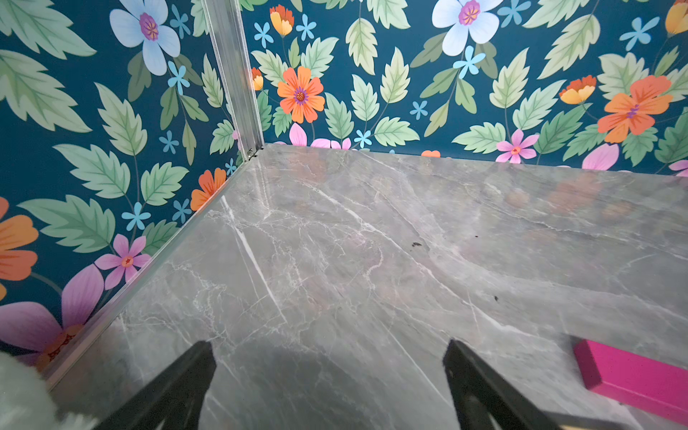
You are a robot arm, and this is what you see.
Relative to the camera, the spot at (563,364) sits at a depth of 7 inches.
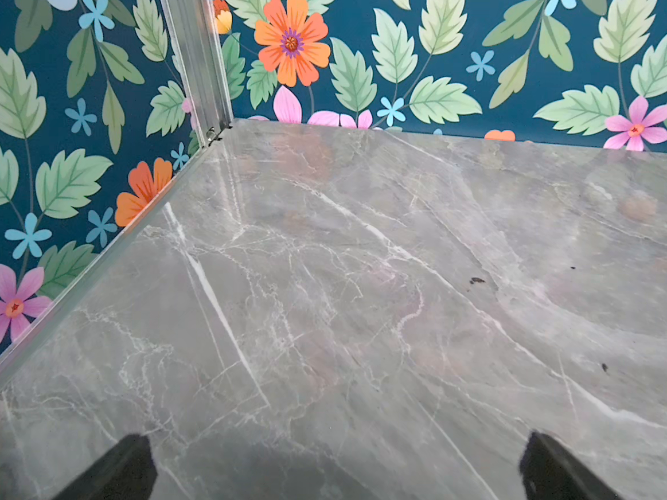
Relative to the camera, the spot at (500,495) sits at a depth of 7 inches.
